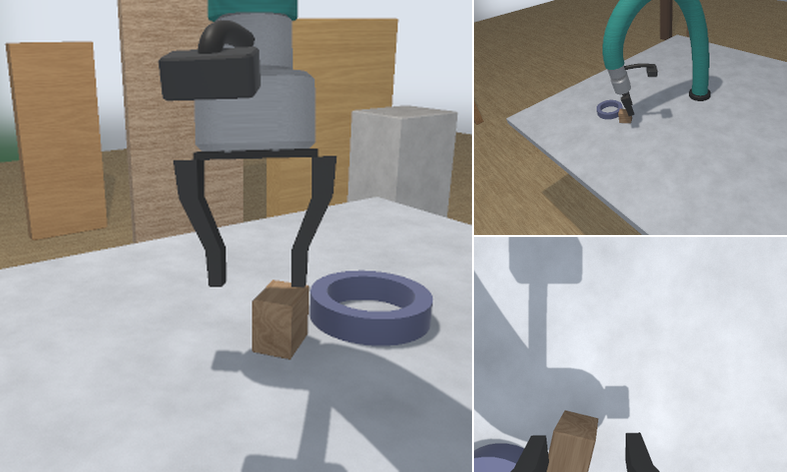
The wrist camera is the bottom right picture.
Input: how to center the jaws on the block? left or right, up or down, how much
Answer in m. Answer in JSON. Use signs: + is left and up.
Output: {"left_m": 0.012, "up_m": -0.015}
Input: Approach-axis distance from fingertips to the block, please. Answer in m. Answer in JSON.
Output: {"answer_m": 0.013}
